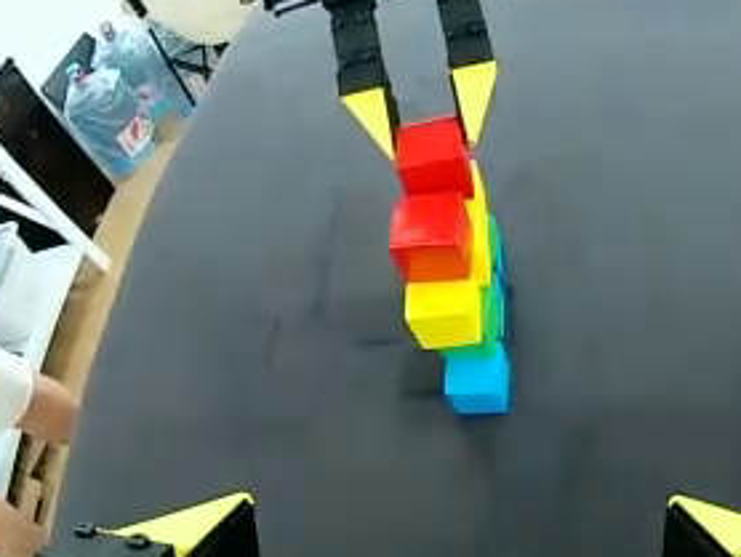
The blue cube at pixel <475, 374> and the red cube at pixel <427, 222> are 92 millimeters apart.
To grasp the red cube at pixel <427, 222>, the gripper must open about 34 millimeters.
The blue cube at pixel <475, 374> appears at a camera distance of 293 millimeters.
